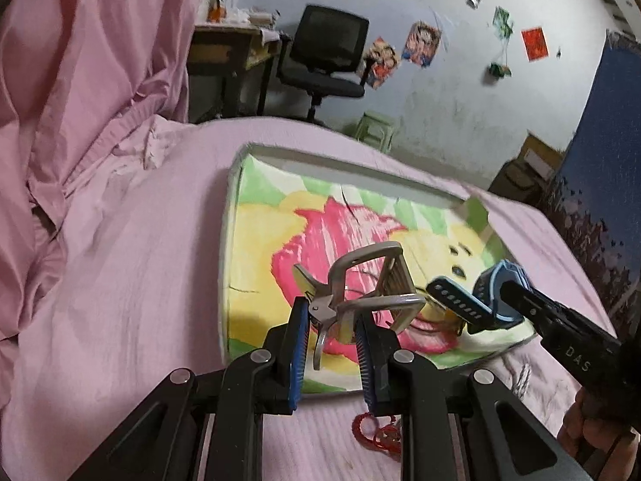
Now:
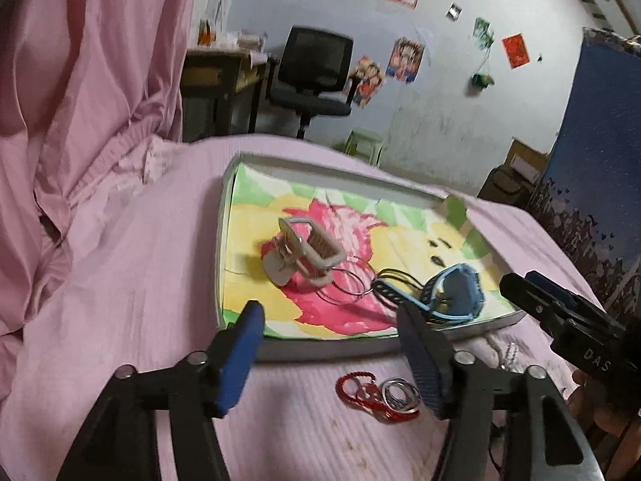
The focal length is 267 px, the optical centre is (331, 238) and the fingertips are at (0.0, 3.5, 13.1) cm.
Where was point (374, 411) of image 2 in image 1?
[390, 452]
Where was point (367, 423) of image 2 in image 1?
[383, 463]
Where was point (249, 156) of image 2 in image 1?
[258, 147]
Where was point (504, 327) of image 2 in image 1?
[520, 345]
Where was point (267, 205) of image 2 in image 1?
[278, 204]
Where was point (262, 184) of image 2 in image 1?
[272, 178]
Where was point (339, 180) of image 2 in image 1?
[354, 175]
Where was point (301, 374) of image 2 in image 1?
[317, 412]
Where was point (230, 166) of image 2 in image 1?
[238, 157]
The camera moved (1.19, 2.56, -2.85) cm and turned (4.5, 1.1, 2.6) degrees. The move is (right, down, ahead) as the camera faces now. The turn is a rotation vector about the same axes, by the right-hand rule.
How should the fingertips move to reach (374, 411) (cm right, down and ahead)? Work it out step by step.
Same point in image 1: (390, 452)
Lens distortion: too large to triangulate
Depth by eye ≈ 13.8 cm
Right of the camera ≈ 2.7 cm
Down from the camera ≈ 10.7 cm
Offset = (right, down, depth) - fingertips = (2.7, 10.7, 13.8) - (0.0, 3.5, 13.1) = (2.7, 7.2, 0.7) cm
Between the fingers? no
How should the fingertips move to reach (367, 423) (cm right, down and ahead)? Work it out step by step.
Same point in image 1: (383, 463)
Lens distortion: too large to triangulate
Depth by eye ≈ 13.0 cm
Right of the camera ≈ 2.2 cm
Down from the camera ≈ 11.0 cm
Offset = (right, down, depth) - fingertips = (2.2, 11.0, 13.0) - (0.0, 3.5, 13.1) = (2.2, 7.5, -0.1) cm
Between the fingers? no
